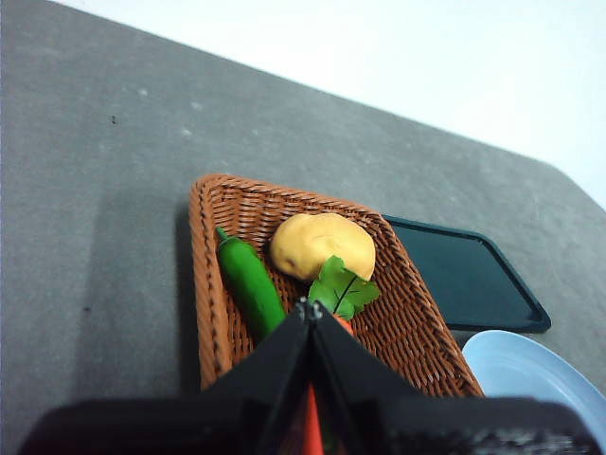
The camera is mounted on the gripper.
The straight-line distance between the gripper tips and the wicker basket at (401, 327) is 24 cm.
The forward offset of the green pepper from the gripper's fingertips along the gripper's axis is 16 cm.
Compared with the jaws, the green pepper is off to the left.
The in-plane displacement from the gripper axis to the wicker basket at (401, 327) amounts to 8 cm to the right and 13 cm down.
